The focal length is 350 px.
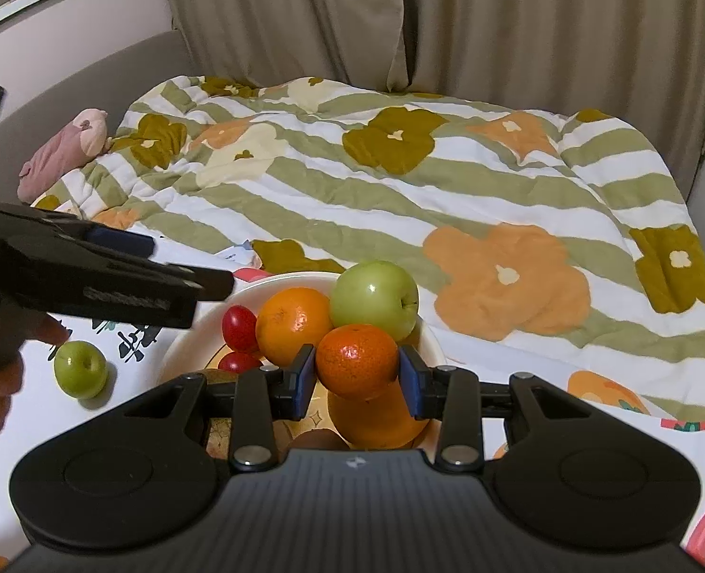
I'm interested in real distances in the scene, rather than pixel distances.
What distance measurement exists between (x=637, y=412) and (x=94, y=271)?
1.117 feet

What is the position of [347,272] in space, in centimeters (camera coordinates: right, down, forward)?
(-0.3, -0.9, 22.0)

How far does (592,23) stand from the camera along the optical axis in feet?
2.054

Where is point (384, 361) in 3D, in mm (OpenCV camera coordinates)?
(12, 28, 128)

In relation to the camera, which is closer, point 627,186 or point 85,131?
point 627,186

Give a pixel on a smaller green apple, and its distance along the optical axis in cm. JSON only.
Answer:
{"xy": [80, 368], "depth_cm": 22.4}

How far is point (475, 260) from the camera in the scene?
1.764ft

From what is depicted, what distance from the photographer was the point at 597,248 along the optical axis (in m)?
0.485

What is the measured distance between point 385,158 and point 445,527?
79.4 centimetres

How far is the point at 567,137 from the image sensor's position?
764 millimetres

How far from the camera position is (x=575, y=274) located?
472mm

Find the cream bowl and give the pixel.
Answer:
[198, 328]

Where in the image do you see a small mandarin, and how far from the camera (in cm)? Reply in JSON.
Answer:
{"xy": [357, 367], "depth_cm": 12.5}

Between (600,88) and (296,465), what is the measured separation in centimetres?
124.0

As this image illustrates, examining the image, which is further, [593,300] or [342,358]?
[593,300]

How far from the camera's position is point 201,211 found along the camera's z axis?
0.752m

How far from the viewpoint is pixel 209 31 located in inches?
46.50

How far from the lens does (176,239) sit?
0.698 meters

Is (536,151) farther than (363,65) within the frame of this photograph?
No

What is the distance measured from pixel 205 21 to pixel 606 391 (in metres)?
1.775
